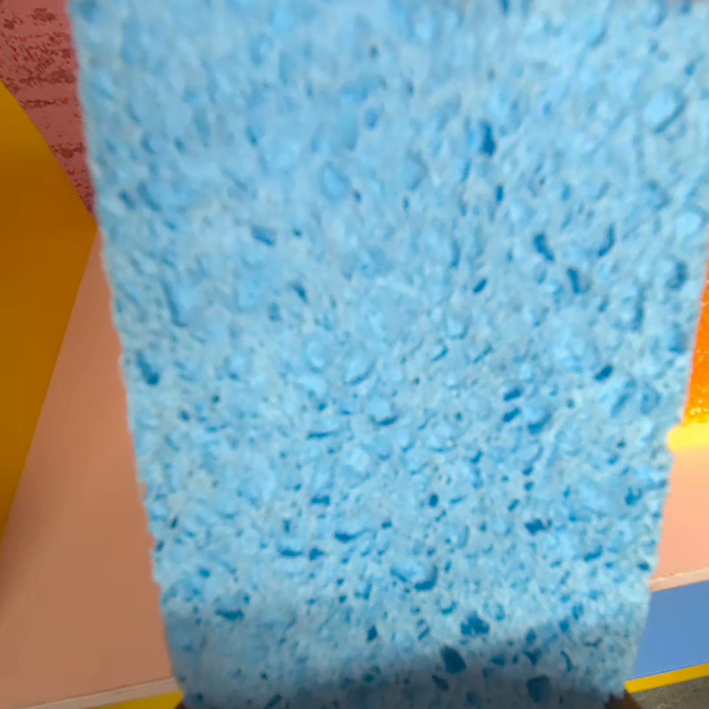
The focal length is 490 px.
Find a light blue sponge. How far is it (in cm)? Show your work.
Position in the image: (406, 359)
Opposite edges: (128, 410), (680, 410)
Apparent size = 680 − 128 = 552 px
True size ≈ 7.0 cm
Distance from the camera = focal length × true size ÷ apparent size = 490 × 7.0 ÷ 552 = 6.2 cm
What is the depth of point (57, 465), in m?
0.166
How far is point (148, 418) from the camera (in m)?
0.063
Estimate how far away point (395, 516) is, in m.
0.066
